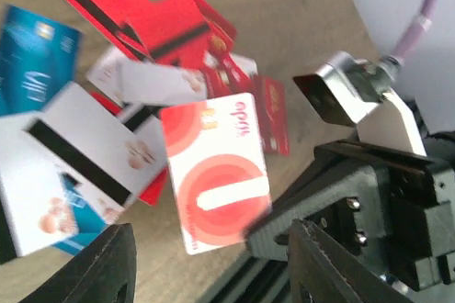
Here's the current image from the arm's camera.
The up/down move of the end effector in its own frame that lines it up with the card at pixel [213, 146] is 0.031m down.
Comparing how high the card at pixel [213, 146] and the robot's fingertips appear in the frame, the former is higher.
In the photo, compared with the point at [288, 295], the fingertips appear higher.
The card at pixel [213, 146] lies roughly 0.109m from the fingertips.
